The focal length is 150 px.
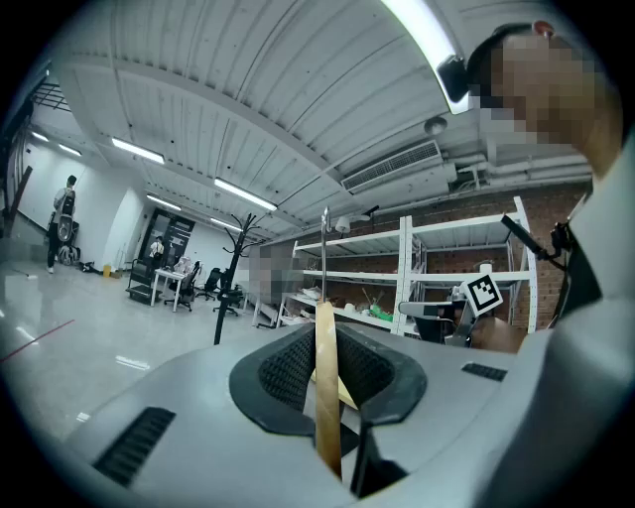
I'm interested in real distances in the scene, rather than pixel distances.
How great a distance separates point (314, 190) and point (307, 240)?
1.501 m

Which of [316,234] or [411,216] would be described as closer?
[411,216]

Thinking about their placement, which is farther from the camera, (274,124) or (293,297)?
(293,297)

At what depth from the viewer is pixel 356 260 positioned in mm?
2428

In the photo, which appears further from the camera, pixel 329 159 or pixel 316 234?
pixel 316 234

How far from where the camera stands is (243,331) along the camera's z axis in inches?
105.98

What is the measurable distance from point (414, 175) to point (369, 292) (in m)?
1.628

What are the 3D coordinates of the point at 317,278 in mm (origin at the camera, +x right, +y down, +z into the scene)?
(-33, 521, 3013)

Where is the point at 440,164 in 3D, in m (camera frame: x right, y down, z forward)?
(1.285, -0.939, 1.193)

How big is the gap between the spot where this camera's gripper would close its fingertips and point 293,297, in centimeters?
229.4

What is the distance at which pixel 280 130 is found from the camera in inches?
56.92

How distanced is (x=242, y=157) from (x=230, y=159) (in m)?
0.266

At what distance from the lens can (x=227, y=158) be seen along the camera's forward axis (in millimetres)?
2040

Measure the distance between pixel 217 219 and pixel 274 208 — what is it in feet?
9.215

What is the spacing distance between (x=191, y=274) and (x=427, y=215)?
4.606 metres

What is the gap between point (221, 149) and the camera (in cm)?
183.8

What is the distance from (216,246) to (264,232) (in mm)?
2189

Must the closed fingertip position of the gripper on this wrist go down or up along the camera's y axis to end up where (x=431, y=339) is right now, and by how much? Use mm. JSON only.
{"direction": "down", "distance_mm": 136}

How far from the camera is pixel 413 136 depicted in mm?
1230

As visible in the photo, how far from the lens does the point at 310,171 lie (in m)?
2.161

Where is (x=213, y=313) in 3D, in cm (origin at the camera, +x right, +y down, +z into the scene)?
(-265.5, 153.4, 320.7)

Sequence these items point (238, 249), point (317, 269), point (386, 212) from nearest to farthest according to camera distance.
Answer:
point (238, 249) → point (386, 212) → point (317, 269)

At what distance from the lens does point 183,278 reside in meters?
2.481

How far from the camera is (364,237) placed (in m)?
1.656

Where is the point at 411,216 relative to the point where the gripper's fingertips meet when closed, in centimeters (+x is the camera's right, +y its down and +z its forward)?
(86.0, -39.1, 114.9)

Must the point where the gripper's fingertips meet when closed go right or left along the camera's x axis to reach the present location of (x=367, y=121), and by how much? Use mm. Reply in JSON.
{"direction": "right", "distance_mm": 500}

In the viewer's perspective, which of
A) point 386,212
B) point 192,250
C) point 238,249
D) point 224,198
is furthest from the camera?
point 192,250
